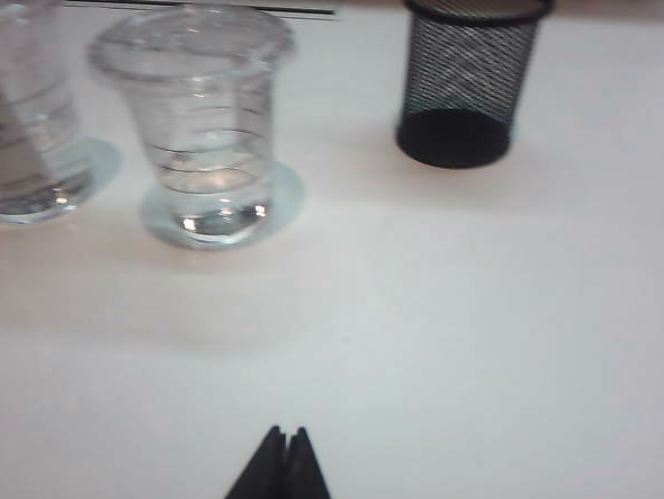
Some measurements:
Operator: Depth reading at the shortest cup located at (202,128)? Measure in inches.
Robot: Around 9.4 inches
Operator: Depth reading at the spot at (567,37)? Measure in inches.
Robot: Around 21.1 inches
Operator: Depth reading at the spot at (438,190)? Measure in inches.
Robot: Around 13.1 inches
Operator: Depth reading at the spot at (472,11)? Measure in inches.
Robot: Around 12.4 inches
